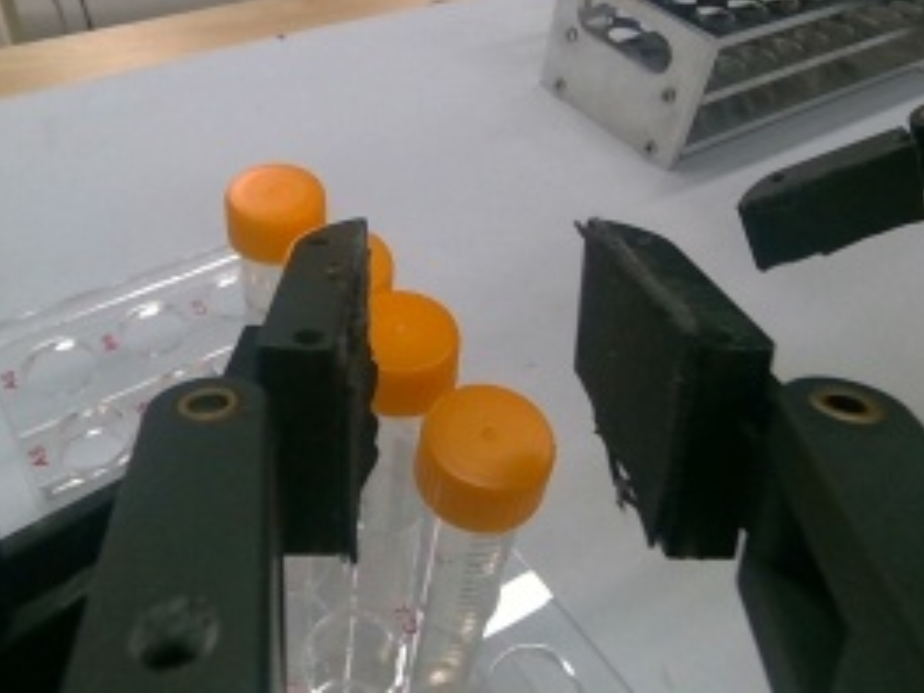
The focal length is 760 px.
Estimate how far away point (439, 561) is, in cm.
13.0
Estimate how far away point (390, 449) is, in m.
0.138
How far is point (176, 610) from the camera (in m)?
0.051
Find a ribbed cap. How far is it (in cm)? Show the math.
Position in the image: (484, 456)
Opposite edges: (470, 530), (498, 390)
Size in the image = √((498 − 470)² + (530 − 390)²) = 143 px
Physical size ≈ 2.2 cm
Depth = focal length × physical size ÷ size in the image = 760 × 2.2 ÷ 143 = 11.7 cm
